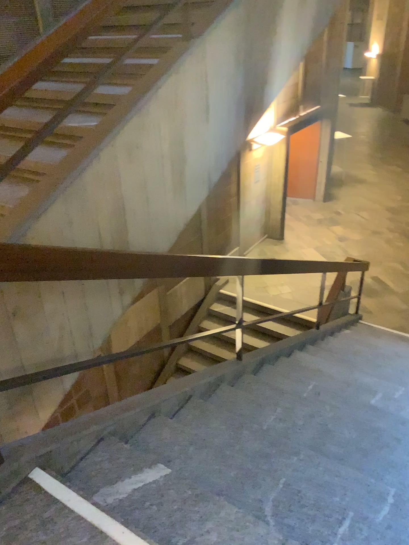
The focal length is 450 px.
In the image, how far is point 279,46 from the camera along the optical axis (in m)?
3.06

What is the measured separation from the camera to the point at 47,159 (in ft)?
8.83

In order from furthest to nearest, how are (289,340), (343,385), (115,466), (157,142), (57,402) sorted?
(289,340), (343,385), (157,142), (57,402), (115,466)

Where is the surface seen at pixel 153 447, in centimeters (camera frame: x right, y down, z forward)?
(-23, 83, 207)

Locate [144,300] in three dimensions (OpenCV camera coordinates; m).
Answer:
(-0.30, 0.17, 2.33)

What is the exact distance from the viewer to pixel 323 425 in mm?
2676

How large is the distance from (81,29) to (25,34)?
273cm

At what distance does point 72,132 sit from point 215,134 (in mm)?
935

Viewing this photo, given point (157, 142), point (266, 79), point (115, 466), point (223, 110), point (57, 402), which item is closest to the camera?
point (115, 466)

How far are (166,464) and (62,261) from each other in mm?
1020

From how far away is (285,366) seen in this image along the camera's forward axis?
3.67m

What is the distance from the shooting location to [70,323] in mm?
1958

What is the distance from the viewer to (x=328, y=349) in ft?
14.4

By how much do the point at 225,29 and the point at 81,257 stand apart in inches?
63.0

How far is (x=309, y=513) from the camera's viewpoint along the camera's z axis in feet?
5.94

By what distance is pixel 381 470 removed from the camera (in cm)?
227

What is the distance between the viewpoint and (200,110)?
2414 mm

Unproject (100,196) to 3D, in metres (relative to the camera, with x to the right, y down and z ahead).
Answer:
(-0.45, -0.31, 1.95)

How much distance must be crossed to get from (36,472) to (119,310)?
2.71ft

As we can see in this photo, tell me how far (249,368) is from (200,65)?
2074mm

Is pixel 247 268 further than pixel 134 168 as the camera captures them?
Yes

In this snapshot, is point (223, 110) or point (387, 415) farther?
point (387, 415)

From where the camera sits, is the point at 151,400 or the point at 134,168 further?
the point at 151,400
